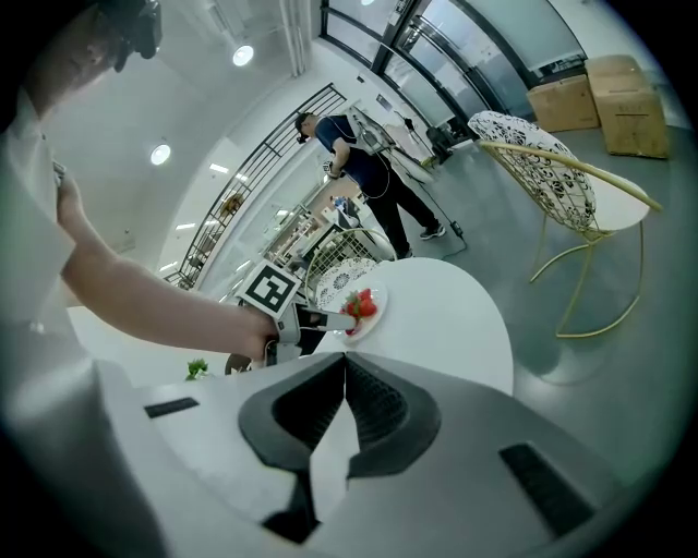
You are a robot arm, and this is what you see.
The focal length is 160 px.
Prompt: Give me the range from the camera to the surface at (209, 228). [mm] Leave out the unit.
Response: 4245

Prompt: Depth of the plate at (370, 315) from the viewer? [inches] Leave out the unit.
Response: 11.9

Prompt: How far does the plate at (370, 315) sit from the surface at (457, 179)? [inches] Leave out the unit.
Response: 109.2

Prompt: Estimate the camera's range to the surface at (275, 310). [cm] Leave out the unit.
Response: 20.5

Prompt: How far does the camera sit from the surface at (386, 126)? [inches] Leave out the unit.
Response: 117.2

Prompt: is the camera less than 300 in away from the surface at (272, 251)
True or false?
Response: true

